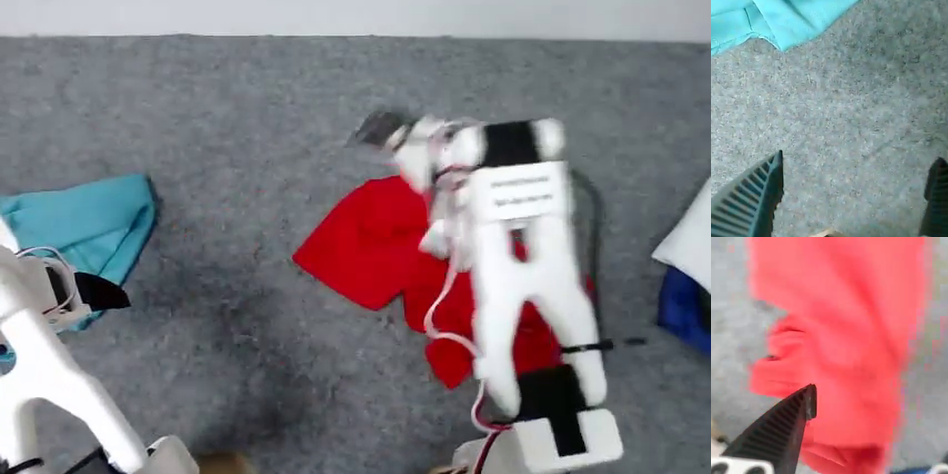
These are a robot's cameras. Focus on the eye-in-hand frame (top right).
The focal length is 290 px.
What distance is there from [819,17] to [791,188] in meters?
0.132

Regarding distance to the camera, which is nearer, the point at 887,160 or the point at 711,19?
the point at 711,19

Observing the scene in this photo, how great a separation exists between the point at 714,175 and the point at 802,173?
2.74 inches

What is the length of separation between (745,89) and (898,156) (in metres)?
0.124

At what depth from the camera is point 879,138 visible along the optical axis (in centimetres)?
21.8

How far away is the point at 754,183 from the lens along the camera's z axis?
10.4cm

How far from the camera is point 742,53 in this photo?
180 mm

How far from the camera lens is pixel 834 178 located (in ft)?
0.752

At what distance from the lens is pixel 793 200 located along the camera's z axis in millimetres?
234

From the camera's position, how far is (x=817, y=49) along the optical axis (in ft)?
0.601

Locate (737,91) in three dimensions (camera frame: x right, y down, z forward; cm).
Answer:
(-6.2, -1.8, 19.0)

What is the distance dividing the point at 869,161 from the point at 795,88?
0.082 meters

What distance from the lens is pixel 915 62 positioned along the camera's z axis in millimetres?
194

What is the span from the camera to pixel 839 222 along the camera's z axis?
25.0 cm

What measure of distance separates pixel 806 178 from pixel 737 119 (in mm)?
71

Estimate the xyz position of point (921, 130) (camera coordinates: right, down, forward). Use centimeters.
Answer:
(6.6, 0.9, 21.7)

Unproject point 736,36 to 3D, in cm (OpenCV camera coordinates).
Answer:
(-5.7, -5.0, 17.2)

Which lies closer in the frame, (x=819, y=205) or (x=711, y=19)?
(x=711, y=19)

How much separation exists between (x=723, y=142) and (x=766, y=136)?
0.033m

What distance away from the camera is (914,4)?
17.6cm
